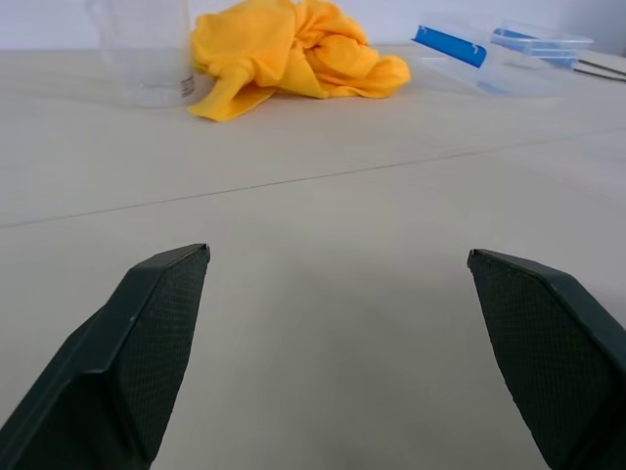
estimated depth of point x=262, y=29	34.7 centimeters.
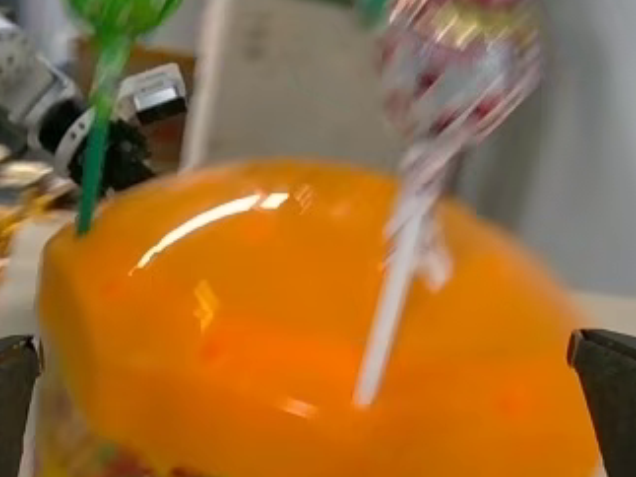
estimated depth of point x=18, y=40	50.6 centimeters.
